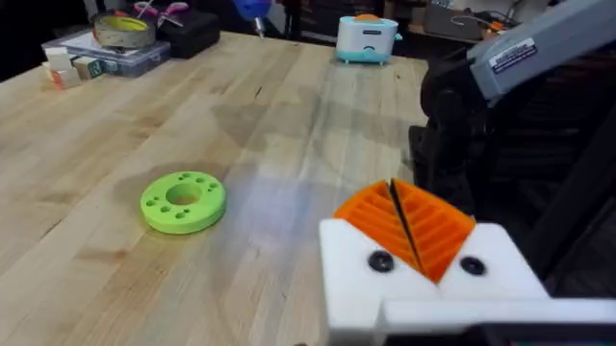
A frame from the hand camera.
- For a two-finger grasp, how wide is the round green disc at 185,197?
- Looks like 8.6cm.
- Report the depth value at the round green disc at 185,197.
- The depth is 40.3cm.
